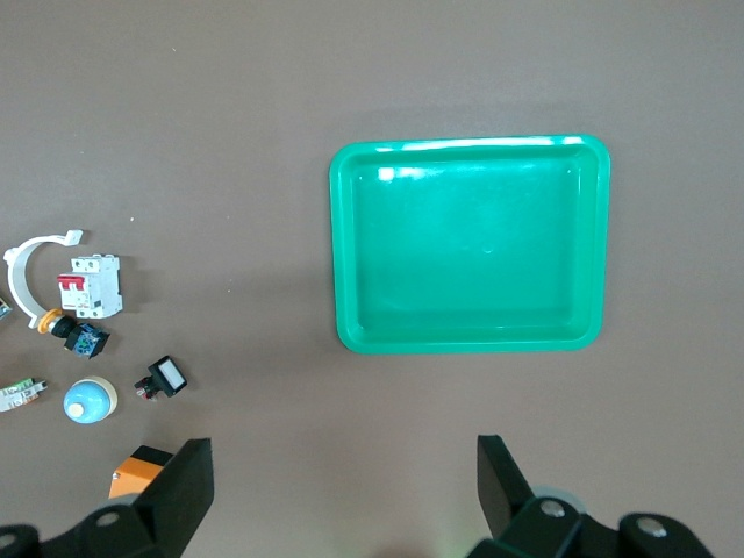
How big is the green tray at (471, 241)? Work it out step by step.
Real span ~ 33.3 cm
Edge pixels: (333, 250), (606, 241)
Span in pixels = sqrt((606 - 333)**2 + (250 - 241)**2) = 273 px
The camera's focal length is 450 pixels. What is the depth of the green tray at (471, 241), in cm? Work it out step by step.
Distance = focal length * real span / span in pixels = 450 * 33.3 / 273 = 54.9 cm
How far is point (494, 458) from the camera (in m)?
0.130
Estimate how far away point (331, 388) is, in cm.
62.1
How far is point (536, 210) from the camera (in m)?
0.563
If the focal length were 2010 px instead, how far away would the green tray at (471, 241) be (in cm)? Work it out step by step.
Distance = focal length * real span / span in pixels = 2010 * 33.3 / 273 = 245.2 cm
